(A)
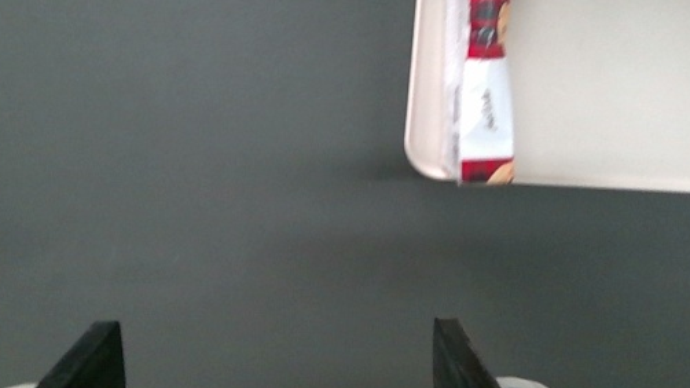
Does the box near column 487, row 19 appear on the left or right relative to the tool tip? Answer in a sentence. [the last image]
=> For alignment with the box near column 487, row 19, the direction of travel is right.
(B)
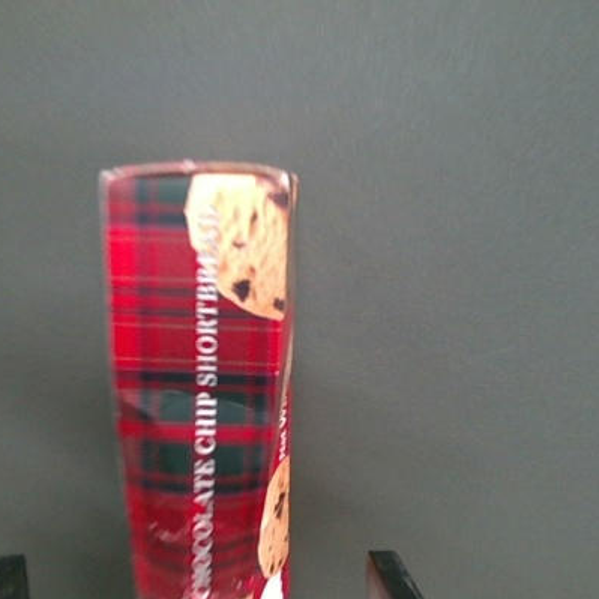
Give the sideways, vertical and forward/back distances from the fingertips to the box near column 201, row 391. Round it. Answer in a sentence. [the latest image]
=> I can touch the box near column 201, row 391 with my fingertips by moving 0 cm right, 5 cm up and 0 cm back.
